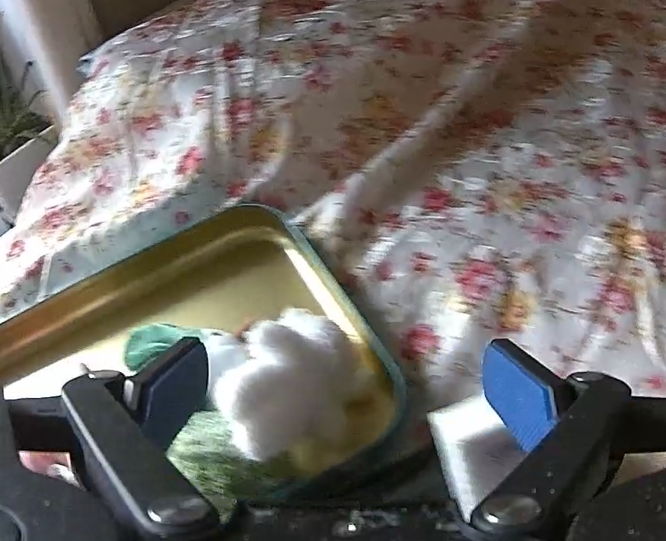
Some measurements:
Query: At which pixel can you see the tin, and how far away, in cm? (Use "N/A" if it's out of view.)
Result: (183,262), 41.7 cm
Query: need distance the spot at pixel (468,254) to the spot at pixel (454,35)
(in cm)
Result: 21.9 cm
